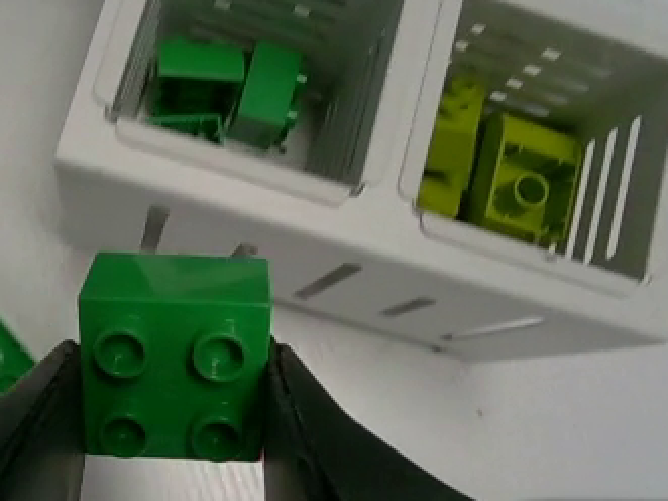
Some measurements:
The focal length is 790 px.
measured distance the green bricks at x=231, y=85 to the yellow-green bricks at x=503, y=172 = 10.9 cm
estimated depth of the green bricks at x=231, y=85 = 30.0 cm
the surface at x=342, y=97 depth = 30.5 cm
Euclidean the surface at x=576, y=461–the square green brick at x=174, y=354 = 29.2 cm
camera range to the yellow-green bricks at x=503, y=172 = 31.6 cm
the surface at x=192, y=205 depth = 22.3 cm
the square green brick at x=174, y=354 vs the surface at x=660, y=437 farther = The surface at x=660, y=437
